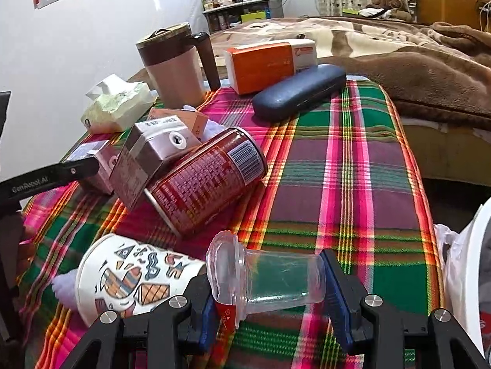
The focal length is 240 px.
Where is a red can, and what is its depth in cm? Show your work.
Location: (213, 175)
Endpoints: (188, 154), (228, 204)
Size in pixels = sqrt((228 - 188)^2 + (204 - 154)^2) = 64 px
True size: about 4.5 cm
Distance from the camera = focal length * true size / size in pixels = 240 * 4.5 / 64 = 16.9 cm
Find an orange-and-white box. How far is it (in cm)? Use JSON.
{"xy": [254, 66], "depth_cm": 29.8}
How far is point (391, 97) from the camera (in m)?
0.450
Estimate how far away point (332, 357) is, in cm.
10.5
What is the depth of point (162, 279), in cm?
10.5
